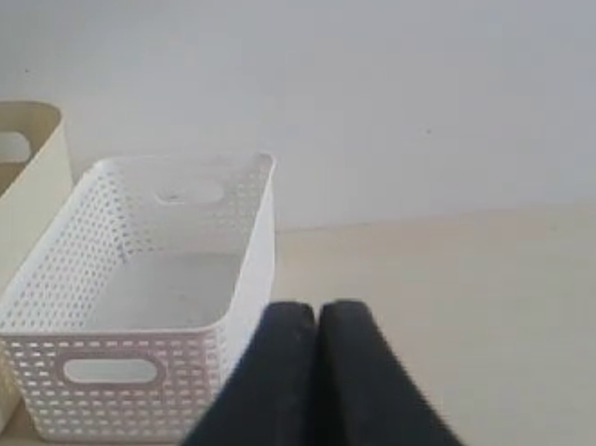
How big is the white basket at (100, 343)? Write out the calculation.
Real span ≈ 17.1 cm
Edges: (4, 297), (268, 297)
Apparent span = 268 − 4 = 264 px
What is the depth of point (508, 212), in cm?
73.0
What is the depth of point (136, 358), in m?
0.497
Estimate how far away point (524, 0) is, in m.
0.647
